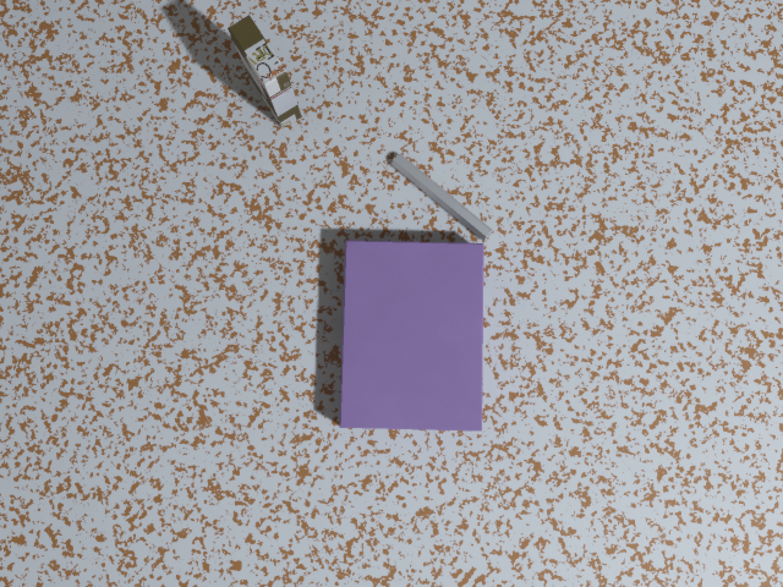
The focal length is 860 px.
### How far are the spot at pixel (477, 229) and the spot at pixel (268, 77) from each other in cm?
~13.4 centimeters

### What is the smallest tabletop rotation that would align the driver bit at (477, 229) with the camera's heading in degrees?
~46°

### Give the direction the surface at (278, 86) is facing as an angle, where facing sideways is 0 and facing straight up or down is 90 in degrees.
~1°

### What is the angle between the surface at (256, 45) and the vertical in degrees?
~90°

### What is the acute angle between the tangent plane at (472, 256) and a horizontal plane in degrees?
~0°

